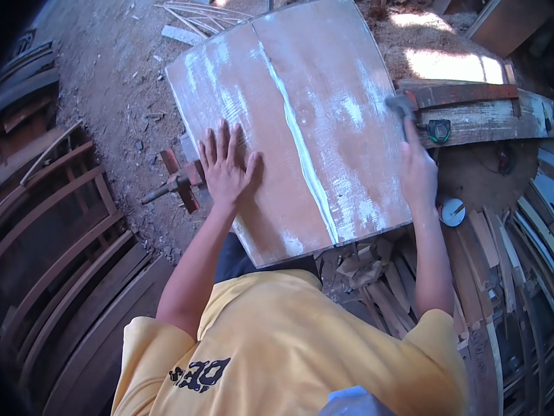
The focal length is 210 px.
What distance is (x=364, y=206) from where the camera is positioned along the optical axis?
482mm

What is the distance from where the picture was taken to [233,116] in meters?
0.436

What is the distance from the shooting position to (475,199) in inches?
44.46

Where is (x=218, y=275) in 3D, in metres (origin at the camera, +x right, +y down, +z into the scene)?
(-0.175, 0.197, 0.593)

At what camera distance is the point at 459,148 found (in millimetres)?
1014

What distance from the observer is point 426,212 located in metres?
0.325

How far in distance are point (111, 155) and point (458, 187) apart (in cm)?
250.3

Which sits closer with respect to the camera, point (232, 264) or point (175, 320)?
point (175, 320)

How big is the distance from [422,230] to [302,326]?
278 mm

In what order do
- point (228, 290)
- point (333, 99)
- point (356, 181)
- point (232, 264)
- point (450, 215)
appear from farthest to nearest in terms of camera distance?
point (450, 215), point (232, 264), point (228, 290), point (356, 181), point (333, 99)

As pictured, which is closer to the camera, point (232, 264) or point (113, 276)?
point (232, 264)

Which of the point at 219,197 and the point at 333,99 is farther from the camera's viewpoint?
the point at 219,197

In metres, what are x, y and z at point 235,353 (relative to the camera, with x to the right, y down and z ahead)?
(-0.053, 0.168, 0.205)

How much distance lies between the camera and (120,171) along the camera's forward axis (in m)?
1.266

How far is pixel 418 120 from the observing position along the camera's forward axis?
1.448 ft

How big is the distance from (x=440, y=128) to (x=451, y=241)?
3.483 feet

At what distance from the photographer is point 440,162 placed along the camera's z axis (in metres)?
1.023

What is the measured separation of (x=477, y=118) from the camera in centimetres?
39.4

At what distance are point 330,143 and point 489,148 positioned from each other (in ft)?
5.392

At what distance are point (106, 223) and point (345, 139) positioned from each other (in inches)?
70.20

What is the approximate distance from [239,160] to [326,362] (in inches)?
16.46

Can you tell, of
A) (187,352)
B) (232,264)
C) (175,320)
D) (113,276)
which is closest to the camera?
(187,352)

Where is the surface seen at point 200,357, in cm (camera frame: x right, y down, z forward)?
(-9.9, 18.1, 20.4)
